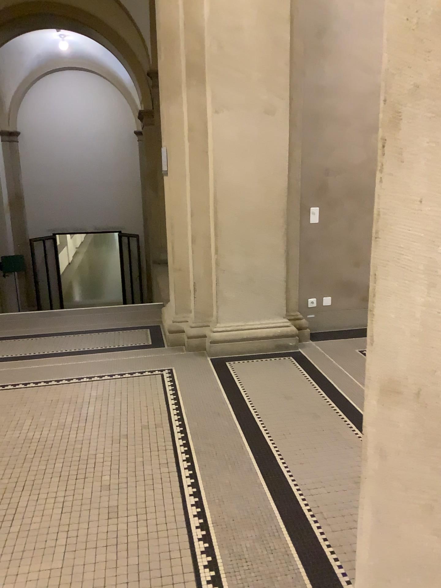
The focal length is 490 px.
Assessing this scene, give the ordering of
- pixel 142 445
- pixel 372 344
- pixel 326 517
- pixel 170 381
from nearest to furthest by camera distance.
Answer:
pixel 372 344
pixel 326 517
pixel 142 445
pixel 170 381

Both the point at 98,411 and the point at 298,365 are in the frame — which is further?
the point at 298,365

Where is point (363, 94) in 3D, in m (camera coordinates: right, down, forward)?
(1.31, -1.77, 4.47)

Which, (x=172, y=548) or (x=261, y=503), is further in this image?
(x=261, y=503)

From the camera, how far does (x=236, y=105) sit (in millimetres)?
3930

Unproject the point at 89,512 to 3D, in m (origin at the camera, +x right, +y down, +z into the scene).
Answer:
(-0.62, 1.07, 2.34)

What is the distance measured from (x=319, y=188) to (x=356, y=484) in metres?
2.85

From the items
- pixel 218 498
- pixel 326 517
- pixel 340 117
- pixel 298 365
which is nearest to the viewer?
pixel 326 517

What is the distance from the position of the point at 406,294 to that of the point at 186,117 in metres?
3.56

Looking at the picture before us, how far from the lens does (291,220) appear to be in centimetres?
444

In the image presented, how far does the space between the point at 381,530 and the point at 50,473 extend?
2054 mm

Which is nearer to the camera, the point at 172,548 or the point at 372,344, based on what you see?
the point at 372,344

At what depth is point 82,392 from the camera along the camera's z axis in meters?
3.63

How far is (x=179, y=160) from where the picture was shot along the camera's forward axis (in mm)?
4328

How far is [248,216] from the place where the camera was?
416cm

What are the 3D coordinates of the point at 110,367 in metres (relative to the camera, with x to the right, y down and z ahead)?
(-0.92, 0.67, 4.10)

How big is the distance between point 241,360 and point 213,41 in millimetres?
2590

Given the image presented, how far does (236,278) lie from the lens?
4.27 m

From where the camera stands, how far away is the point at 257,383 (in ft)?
12.2

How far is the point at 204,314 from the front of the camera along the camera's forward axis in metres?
4.41

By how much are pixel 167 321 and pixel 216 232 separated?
3.74ft

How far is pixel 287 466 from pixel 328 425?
570 mm

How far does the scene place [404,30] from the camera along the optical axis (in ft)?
2.99
